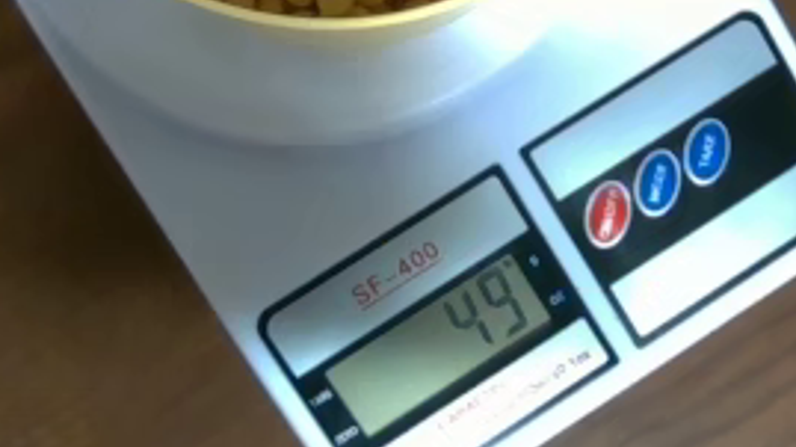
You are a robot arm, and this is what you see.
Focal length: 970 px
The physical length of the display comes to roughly 5.1cm.
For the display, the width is 1.8cm.
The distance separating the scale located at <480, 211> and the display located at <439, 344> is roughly 3.3cm.
